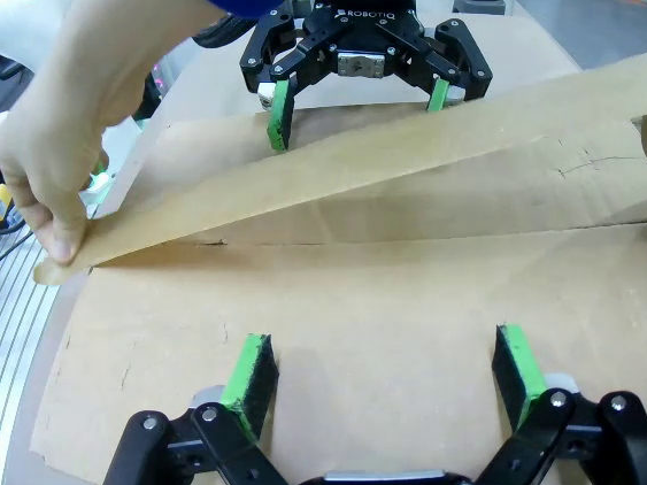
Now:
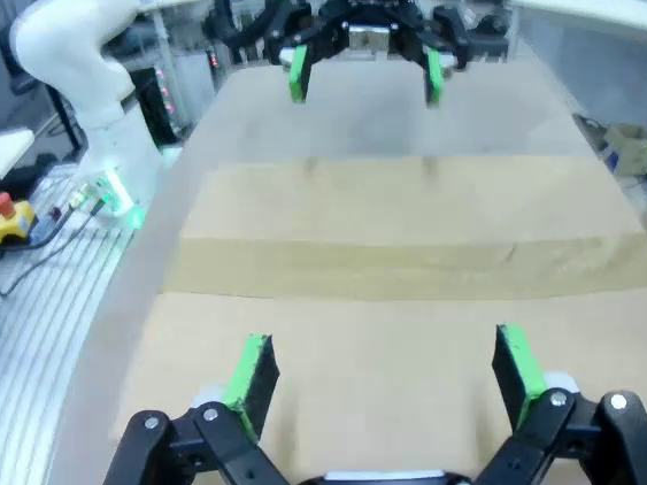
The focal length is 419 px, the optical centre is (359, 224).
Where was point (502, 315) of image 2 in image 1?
[501, 290]
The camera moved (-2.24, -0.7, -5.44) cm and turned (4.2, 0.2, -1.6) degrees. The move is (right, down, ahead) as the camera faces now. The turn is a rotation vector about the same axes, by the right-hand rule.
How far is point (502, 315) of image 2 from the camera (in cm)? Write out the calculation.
Same point in image 1: (501, 290)
Lens distortion: too large to triangulate
Estimated depth ≈ 31.2 cm
